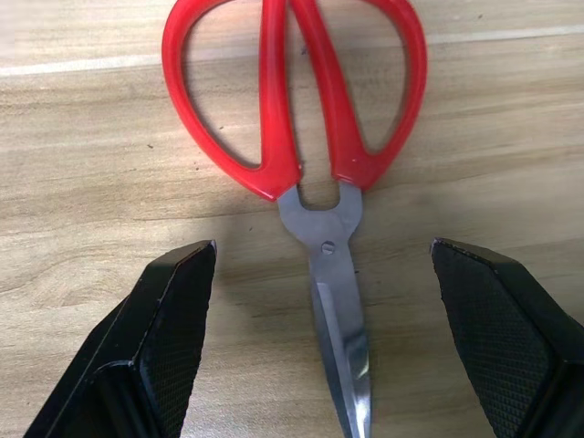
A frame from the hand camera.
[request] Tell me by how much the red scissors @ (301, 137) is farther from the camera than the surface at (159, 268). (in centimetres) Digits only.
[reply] 4.5
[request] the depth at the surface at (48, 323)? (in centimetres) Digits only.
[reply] 10.7
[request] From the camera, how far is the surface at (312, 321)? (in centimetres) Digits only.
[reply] 10.8
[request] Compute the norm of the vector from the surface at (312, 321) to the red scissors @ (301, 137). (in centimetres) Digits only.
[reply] 6.0
